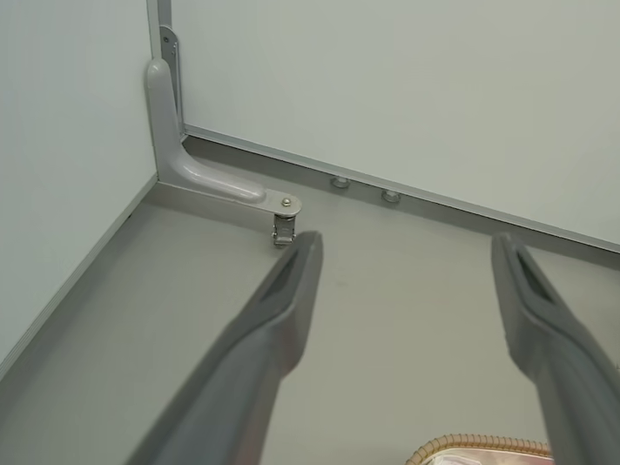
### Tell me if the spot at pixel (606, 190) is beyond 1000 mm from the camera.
No

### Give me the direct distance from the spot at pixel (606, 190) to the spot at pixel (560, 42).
About 275 mm apart.

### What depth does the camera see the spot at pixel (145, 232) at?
654 mm or so.

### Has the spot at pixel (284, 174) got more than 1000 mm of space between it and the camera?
No

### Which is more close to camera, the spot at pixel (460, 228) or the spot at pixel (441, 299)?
The spot at pixel (441, 299), it seems.

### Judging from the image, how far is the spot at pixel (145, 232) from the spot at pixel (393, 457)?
They're about 446 mm apart.

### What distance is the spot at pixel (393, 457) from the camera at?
Somewhere near 481 mm.

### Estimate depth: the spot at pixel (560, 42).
Depth: 493 mm.

